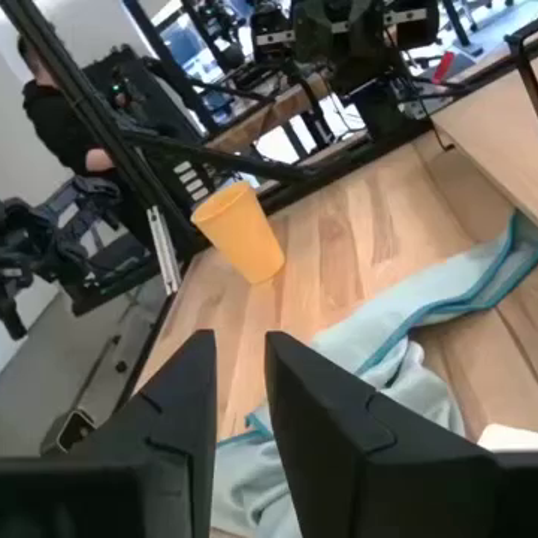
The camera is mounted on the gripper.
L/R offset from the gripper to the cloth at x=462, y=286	Right by 173 mm.
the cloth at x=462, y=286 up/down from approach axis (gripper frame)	Down by 79 mm.
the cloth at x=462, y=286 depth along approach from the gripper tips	224 mm.
